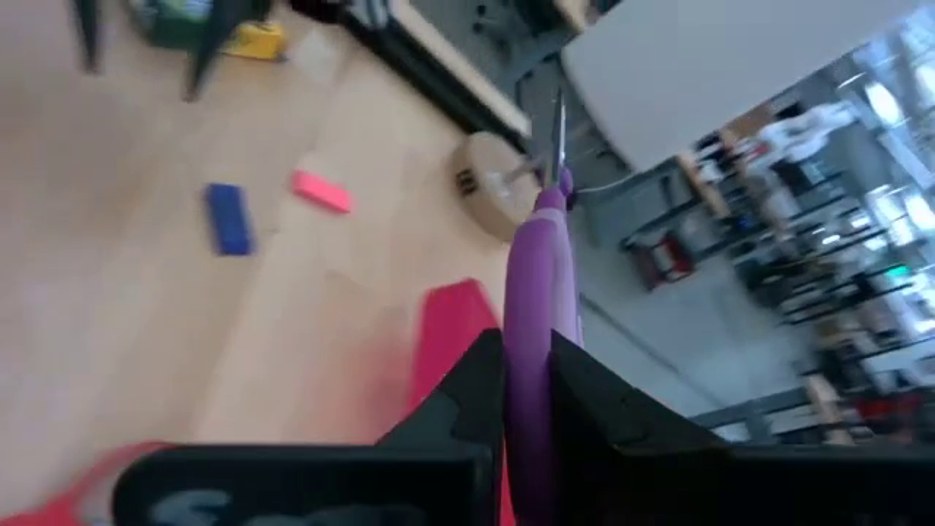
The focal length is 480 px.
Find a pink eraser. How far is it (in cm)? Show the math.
Pixel: (319, 190)
Edge pixels: (294, 180), (351, 203)
Size in the image = √((351 − 294)² + (203 − 180)²) = 61 px
True size ≈ 4.8 cm
Distance from the camera = focal length × true size ÷ size in the image = 480 × 4.8 ÷ 61 = 37.8 cm
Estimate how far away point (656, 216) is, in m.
3.624
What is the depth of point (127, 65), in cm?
30.6
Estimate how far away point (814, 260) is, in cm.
397.9
